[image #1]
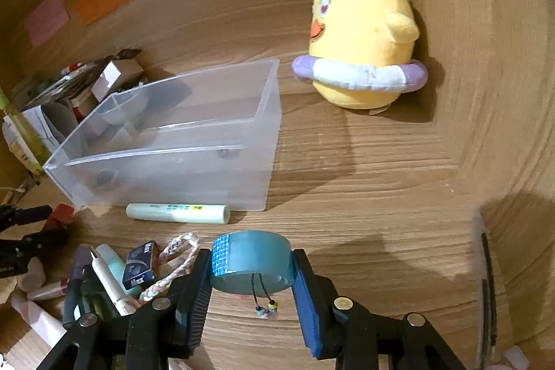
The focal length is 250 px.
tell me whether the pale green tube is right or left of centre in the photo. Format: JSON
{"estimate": "left"}
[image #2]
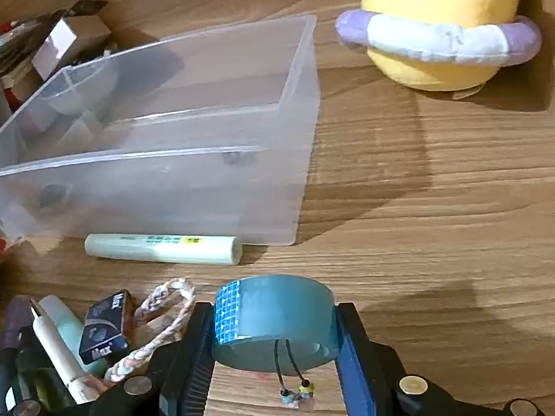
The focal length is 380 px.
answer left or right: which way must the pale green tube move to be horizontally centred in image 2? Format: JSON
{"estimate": "right"}
